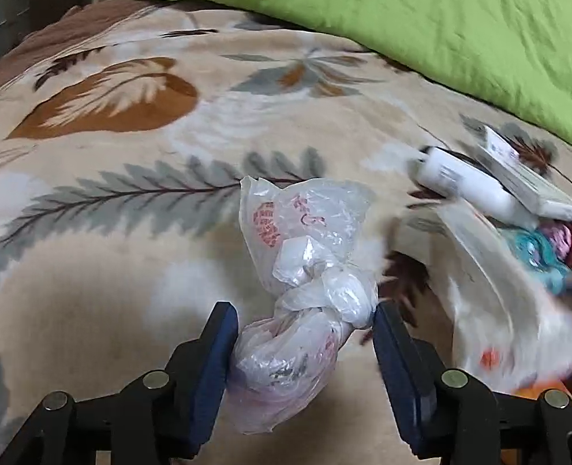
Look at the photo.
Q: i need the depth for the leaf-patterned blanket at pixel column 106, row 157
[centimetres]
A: roughly 21.6 centimetres
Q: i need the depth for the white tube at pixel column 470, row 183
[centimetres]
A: roughly 22.5 centimetres
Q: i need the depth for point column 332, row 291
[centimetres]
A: roughly 11.1 centimetres
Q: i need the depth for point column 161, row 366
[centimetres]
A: roughly 13.6 centimetres
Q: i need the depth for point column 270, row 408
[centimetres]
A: roughly 9.7 centimetres
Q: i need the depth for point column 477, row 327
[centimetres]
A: roughly 13.5 centimetres
